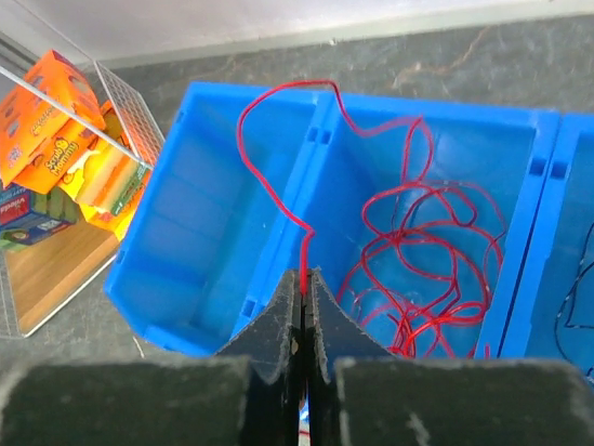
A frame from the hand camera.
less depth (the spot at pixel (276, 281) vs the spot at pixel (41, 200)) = spot at pixel (276, 281)
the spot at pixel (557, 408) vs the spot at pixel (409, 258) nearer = spot at pixel (557, 408)
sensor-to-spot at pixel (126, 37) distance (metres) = 0.623
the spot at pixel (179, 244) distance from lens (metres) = 0.406
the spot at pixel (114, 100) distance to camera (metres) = 0.494
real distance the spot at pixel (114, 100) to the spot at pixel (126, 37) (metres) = 0.186
